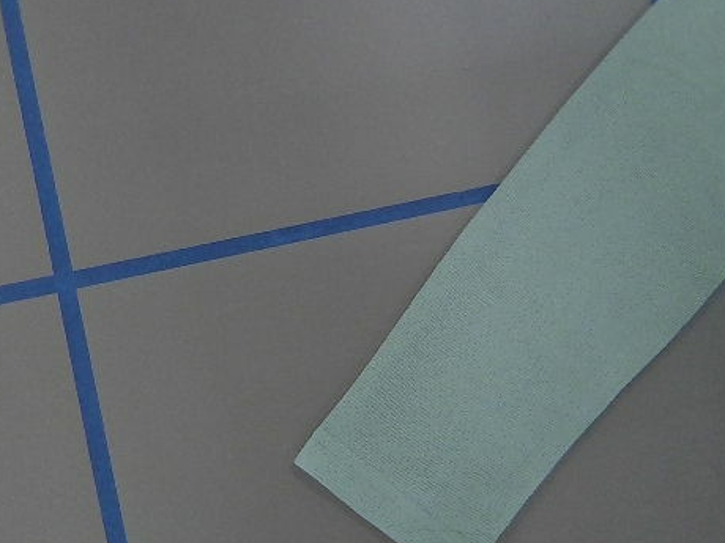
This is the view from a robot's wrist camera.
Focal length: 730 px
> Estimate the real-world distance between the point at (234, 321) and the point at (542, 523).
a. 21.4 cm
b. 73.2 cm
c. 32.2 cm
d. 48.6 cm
a
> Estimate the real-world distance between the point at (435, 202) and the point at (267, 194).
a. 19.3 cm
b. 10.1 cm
b
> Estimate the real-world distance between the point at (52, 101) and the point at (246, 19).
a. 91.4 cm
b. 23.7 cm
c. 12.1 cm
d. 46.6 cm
c
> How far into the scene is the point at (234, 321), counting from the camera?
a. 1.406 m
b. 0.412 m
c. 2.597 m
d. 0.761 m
b
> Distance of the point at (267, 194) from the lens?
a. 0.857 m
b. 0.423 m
b
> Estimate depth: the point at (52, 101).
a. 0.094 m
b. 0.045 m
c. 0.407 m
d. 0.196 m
c
